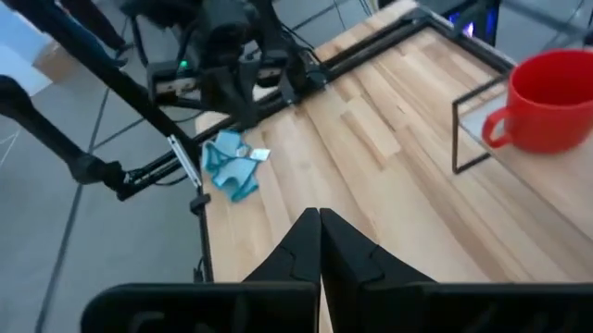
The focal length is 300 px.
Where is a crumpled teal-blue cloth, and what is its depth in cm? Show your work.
Position in the image: (232, 162)
Edges: (213, 184), (249, 147)
Apparent span = √((249 − 213)² + (184 − 147)²) = 52 px
Physical span ≈ 13.4 cm
Distance = focal length × physical span ÷ apparent span = 300 × 13.4 ÷ 52 = 77.3 cm
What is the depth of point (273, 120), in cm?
82.7
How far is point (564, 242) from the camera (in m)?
0.42
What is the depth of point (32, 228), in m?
2.69
